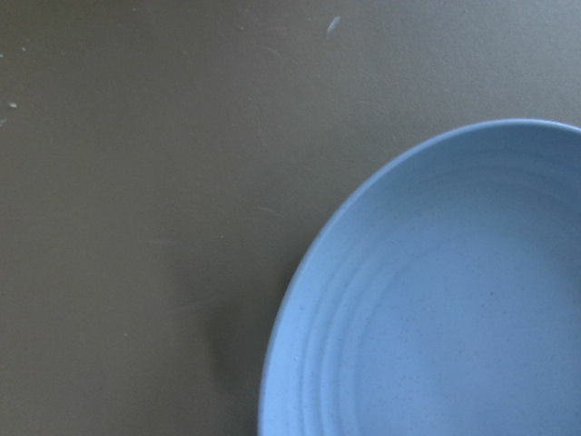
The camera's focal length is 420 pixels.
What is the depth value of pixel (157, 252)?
16.8 cm
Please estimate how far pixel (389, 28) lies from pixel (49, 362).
19.9 cm
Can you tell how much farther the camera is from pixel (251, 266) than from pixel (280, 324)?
3.0 cm
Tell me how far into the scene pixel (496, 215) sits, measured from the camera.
19.1 cm
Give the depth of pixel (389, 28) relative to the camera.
19.2 cm
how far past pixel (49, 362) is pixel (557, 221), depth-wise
3.6 cm
